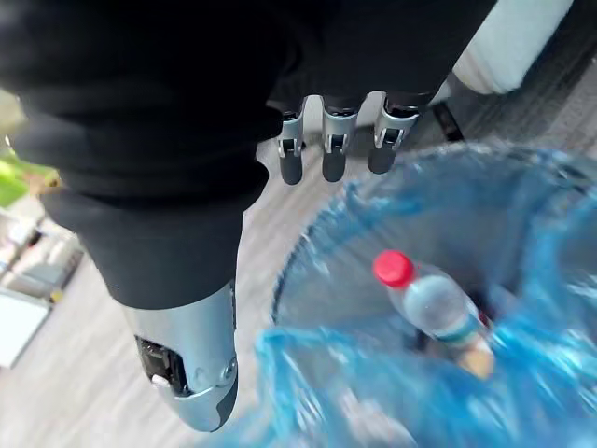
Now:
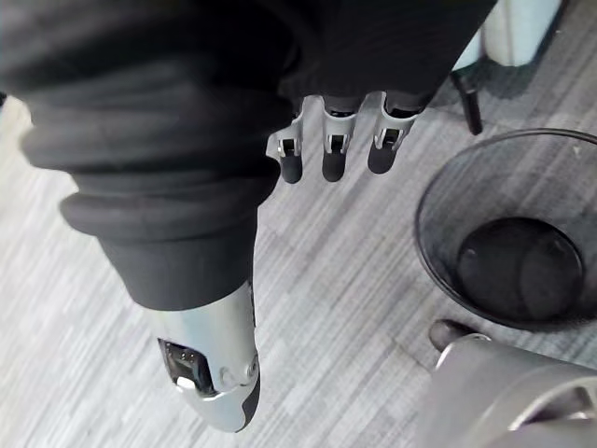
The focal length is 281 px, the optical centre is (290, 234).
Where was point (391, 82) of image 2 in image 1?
on the gripper
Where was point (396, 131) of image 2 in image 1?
on the gripper
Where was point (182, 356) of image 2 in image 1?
on the gripper
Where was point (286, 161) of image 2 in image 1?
on the gripper
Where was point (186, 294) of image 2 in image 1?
on the gripper
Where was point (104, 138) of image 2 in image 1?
on the gripper
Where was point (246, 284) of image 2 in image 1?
on the gripper
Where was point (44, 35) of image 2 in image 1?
on the gripper
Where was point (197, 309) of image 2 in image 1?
on the gripper
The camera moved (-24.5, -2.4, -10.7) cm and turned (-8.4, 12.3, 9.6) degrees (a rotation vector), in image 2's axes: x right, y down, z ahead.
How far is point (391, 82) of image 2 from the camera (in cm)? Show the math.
Same point in image 1: it moves with the camera, so can't triangulate
Estimated depth ≈ 7.6 cm
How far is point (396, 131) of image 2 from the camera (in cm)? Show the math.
Same point in image 1: it moves with the camera, so can't triangulate
Estimated depth ≈ 14.6 cm
